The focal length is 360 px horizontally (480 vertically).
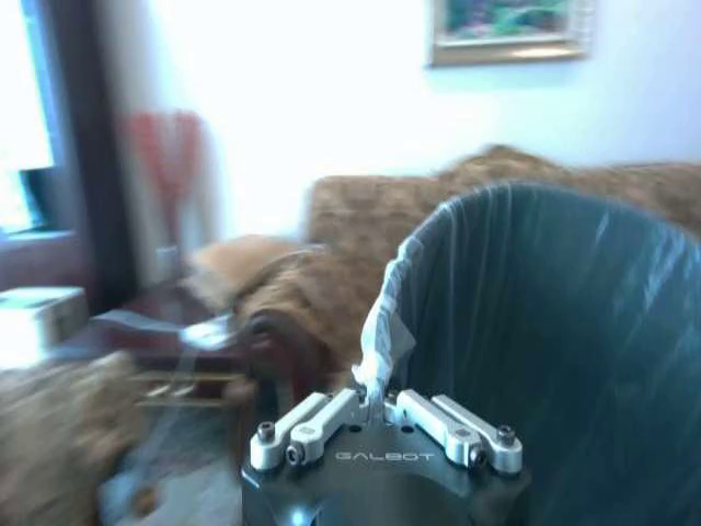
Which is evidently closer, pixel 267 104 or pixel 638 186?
pixel 638 186

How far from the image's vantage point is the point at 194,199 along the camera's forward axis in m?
2.191

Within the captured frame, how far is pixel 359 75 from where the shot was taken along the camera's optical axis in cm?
196.5

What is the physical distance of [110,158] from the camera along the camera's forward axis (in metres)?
2.038

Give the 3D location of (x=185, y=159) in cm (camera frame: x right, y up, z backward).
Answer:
(-97.9, 46.3, -206.0)

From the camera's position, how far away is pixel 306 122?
2.040 metres

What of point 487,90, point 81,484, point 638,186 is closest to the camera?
point 81,484

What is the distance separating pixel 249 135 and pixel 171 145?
1.466 feet

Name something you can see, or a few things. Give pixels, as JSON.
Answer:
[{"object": "translucent white bag", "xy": [383, 323]}]

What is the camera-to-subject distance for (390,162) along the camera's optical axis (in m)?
2.028

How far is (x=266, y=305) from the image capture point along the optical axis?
4.243 feet

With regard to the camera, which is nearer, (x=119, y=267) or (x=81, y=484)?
(x=81, y=484)

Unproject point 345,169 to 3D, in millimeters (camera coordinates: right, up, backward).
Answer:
(-52, 419, -2061)

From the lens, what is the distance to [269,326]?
128.3cm

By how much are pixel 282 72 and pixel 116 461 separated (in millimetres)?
1649

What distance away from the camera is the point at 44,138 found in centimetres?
176.5

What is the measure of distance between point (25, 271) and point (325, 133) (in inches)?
68.35

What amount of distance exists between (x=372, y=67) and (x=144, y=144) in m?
1.281
